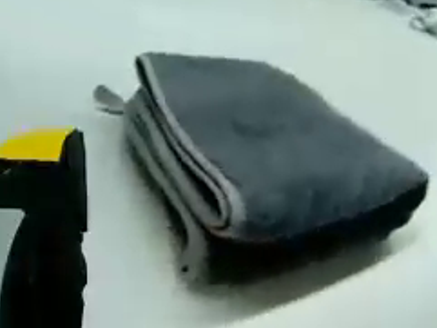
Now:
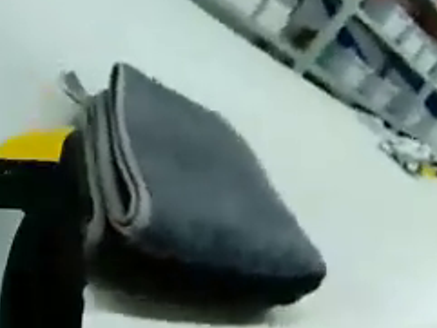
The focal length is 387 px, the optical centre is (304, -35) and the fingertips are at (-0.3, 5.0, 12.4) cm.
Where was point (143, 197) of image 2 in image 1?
[228, 190]
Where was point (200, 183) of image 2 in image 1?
[274, 147]
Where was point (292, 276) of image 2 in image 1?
[397, 197]
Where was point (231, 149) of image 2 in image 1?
[287, 94]
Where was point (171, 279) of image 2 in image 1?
[280, 256]
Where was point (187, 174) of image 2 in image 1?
[258, 143]
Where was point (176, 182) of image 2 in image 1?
[251, 156]
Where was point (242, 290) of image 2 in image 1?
[352, 234]
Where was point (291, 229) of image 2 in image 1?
[379, 150]
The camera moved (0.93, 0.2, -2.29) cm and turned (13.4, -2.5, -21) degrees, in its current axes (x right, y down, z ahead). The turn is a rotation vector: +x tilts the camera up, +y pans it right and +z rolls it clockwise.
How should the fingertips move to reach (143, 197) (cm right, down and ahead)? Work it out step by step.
Match in image 1: (228, 190)
Lens distortion: too large to triangulate
Estimated depth ≈ 16.0 cm
Right of the camera ≈ -8.3 cm
Down from the camera ≈ 12.0 cm
Offset = (right, down, depth) - fingertips = (-8.3, 12.0, 16.0) - (-0.3, 5.0, 12.4) = (-8.0, 7.0, 3.6) cm
Is that point where the fingertips would close? no
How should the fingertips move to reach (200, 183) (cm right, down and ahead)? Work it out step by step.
Match in image 1: (274, 147)
Lens distortion: too large to triangulate
Estimated depth ≈ 21.4 cm
Right of the camera ≈ -6.7 cm
Down from the camera ≈ 14.1 cm
Offset = (right, down, depth) - fingertips = (-6.7, 14.1, 21.4) - (-0.3, 5.0, 12.4) = (-6.4, 9.1, 9.0) cm
Is that point where the fingertips would close? no
